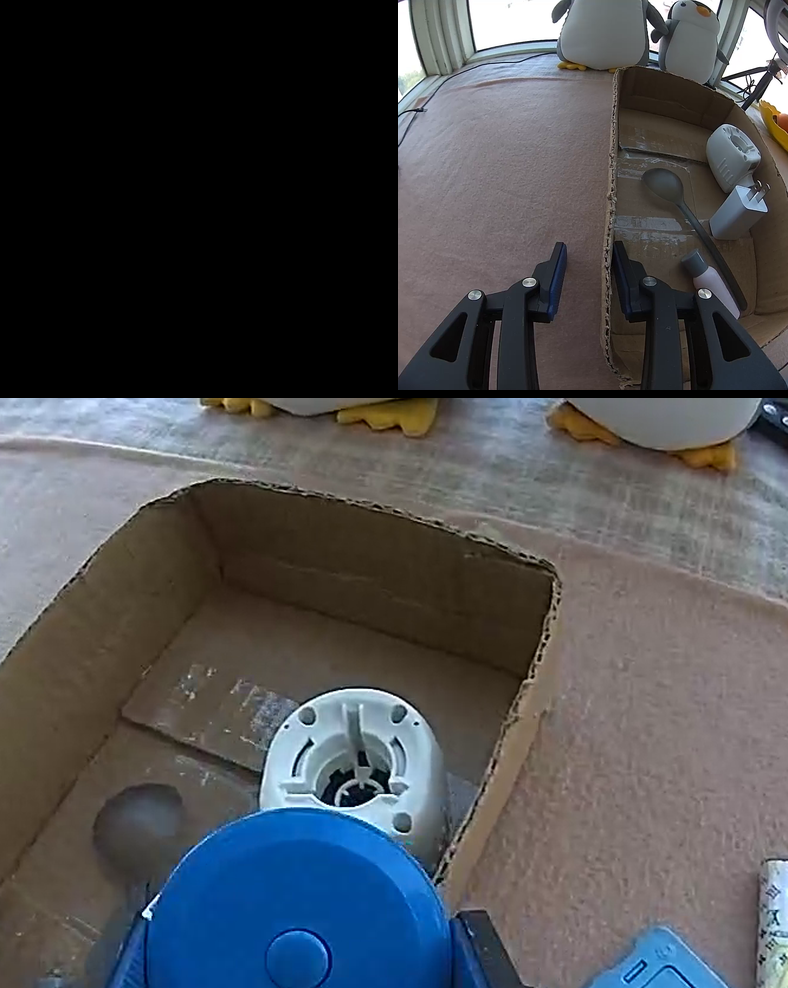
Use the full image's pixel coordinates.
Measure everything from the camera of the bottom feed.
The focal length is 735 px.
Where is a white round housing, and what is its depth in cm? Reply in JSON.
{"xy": [353, 764], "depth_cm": 22.2}
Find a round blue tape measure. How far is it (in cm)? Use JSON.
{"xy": [300, 971], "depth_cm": 10.8}
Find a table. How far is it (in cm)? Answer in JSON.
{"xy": [708, 747], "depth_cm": 24.4}
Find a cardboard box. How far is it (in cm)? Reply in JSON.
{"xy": [536, 676], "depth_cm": 19.8}
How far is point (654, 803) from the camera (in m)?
0.238
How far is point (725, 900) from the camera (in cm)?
21.4
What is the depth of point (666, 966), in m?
0.201
